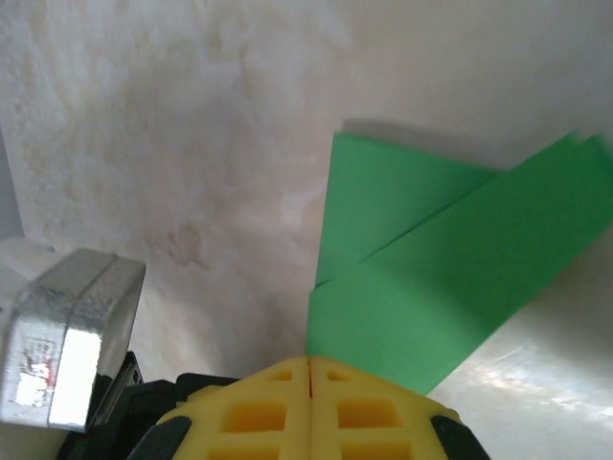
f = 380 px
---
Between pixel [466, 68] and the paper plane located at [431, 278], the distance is 5.6 centimeters.
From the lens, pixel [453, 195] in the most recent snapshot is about 10.1 centimeters away.
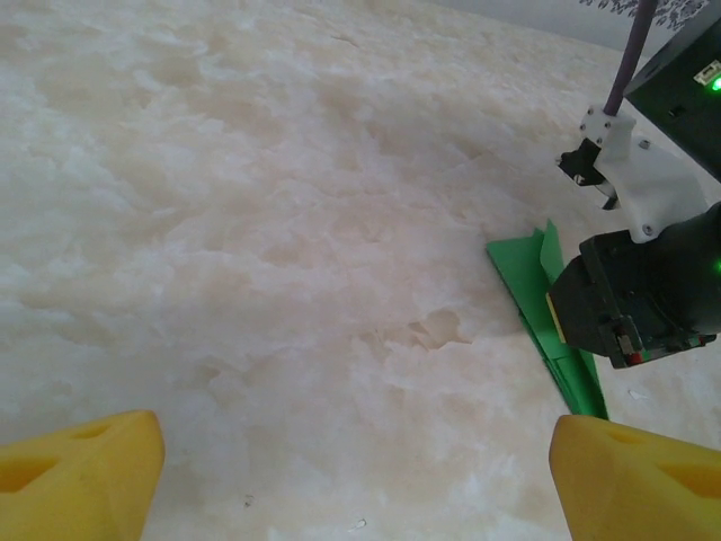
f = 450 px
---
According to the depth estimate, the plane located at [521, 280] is 33.8 centimeters from the camera.
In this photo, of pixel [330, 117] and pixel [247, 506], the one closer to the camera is pixel [247, 506].
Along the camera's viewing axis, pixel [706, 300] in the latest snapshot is 19.5 centimeters out.
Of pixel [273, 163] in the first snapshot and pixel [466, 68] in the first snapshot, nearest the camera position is pixel [466, 68] in the first snapshot.
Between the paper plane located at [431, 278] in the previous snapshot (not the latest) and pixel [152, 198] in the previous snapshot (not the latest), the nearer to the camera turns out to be the paper plane located at [431, 278] in the previous snapshot (not the latest).
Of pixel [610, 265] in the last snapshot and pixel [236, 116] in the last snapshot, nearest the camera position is pixel [610, 265] in the last snapshot.
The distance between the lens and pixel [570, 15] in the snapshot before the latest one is 8.0 centimeters.
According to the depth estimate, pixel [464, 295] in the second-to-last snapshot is 10.1 centimeters from the camera.
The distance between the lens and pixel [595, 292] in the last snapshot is 23.5 centimeters.
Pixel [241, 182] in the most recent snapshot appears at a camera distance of 30.7 centimeters.
